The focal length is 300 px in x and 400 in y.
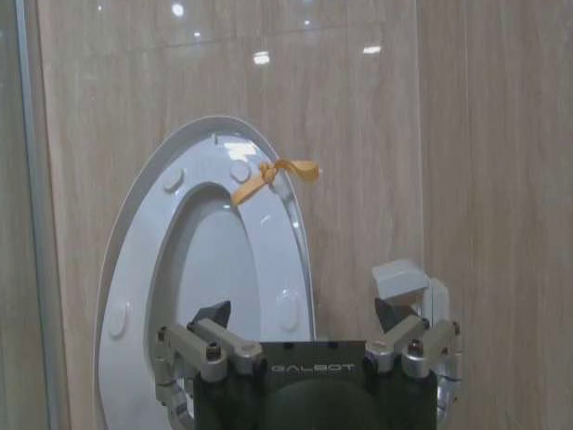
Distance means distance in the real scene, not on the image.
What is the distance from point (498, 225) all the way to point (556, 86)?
16.6cm

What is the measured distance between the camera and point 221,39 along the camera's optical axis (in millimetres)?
820

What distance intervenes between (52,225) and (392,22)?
1.051 meters

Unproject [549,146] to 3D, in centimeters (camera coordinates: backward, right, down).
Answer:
(-33.9, 31.0, -6.1)

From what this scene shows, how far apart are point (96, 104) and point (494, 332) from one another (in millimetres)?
1038

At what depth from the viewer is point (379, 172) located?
30.93 inches

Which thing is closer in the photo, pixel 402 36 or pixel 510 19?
pixel 510 19

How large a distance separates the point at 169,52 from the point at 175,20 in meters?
0.066

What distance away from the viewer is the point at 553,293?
337mm

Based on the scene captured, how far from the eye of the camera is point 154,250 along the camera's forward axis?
1.778ft

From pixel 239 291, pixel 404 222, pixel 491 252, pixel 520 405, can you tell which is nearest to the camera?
pixel 520 405

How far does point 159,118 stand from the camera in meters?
0.845

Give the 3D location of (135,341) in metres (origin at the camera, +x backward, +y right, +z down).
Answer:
(-0.508, -0.259, 0.162)

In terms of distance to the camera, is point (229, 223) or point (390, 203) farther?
point (390, 203)

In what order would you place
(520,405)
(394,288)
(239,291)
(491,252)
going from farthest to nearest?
1. (394,288)
2. (239,291)
3. (491,252)
4. (520,405)

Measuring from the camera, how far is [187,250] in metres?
0.581

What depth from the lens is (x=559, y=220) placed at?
1.068 ft

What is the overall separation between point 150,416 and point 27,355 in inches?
23.24

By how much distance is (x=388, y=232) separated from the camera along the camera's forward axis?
0.779 metres

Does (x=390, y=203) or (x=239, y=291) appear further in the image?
(x=390, y=203)

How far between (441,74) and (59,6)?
1035mm

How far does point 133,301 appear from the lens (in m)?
0.524

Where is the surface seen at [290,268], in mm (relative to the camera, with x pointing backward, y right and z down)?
(-486, 6, 65)
